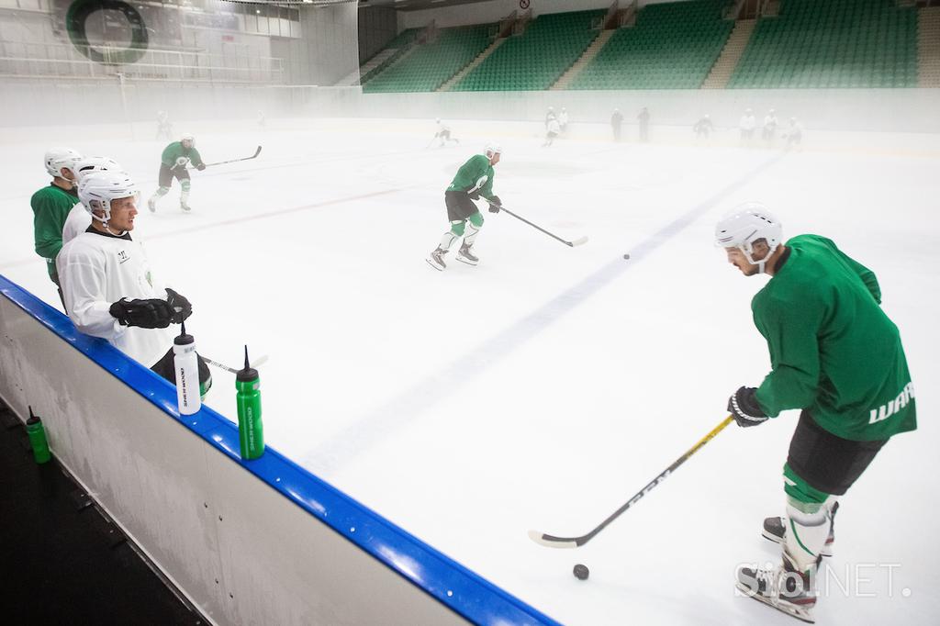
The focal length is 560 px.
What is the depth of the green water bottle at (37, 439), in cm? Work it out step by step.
Edges: (29, 407), (44, 463)
Physical size ≈ 23.3 cm
Size in the image = sqrt((44 - 29)^2 + (463 - 407)^2) = 58 px
Depth = focal length * physical size / size in the image = 560 * 23.3 / 58 = 225.0 cm
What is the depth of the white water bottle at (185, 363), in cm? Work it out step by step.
Edges: (182, 323), (190, 415)
Physical size ≈ 23.3 cm
Size in the image = sqrt((190 - 182)^2 + (415 - 323)^2) = 92 px
Depth = focal length * physical size / size in the image = 560 * 23.3 / 92 = 141.8 cm
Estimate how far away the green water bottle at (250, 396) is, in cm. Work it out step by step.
Edges: (245, 345), (252, 460)
Physical size ≈ 25.8 cm
Size in the image = sqrt((252 - 245)^2 + (460 - 345)^2) = 115 px
Depth = focal length * physical size / size in the image = 560 * 25.8 / 115 = 125.6 cm
